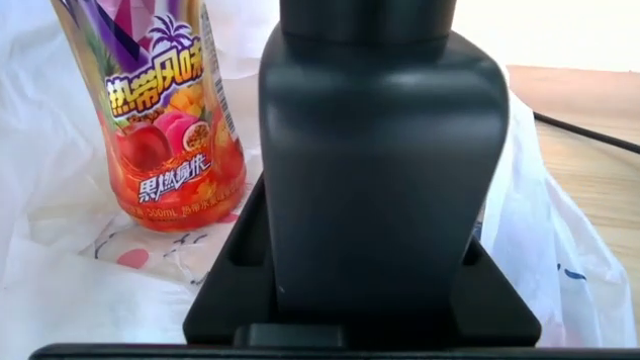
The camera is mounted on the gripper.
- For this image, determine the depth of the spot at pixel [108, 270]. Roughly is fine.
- about 0.15 metres
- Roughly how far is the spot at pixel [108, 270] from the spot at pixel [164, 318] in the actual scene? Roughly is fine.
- about 0.04 metres
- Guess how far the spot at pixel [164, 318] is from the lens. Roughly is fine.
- about 0.13 metres
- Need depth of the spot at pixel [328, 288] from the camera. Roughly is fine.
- about 0.07 metres
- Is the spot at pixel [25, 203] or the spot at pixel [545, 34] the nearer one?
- the spot at pixel [25, 203]
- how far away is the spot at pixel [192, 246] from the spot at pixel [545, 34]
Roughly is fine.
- about 0.44 metres
